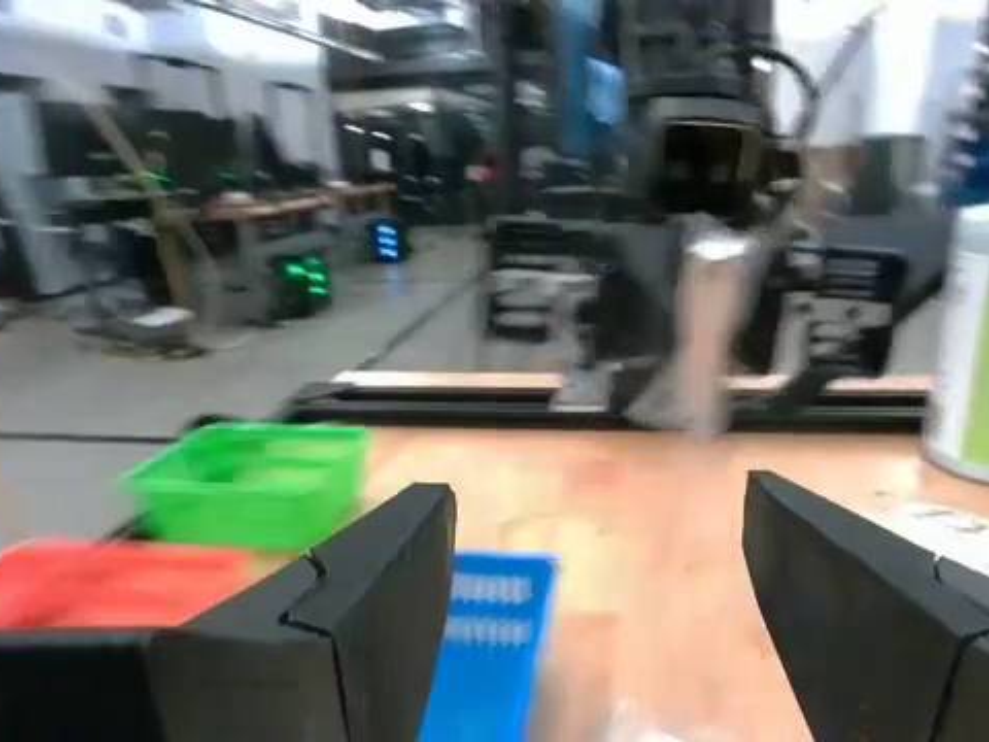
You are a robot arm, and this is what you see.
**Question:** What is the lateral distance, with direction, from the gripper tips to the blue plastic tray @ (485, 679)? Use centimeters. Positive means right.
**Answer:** -3.7

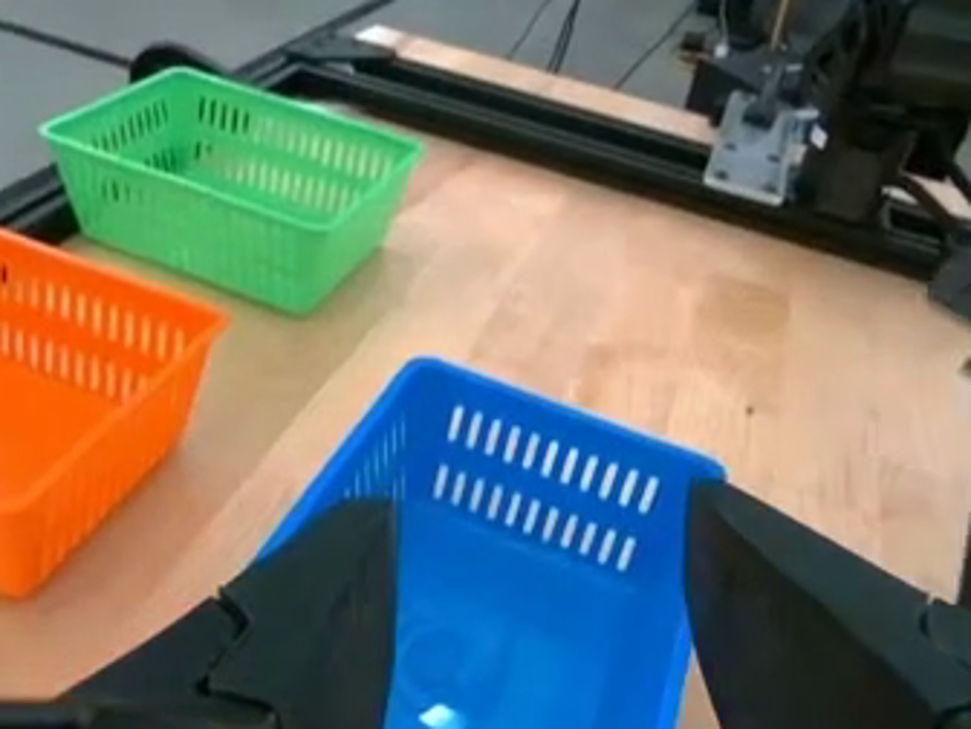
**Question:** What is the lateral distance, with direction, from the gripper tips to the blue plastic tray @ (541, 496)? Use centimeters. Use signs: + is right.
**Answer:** 2.1

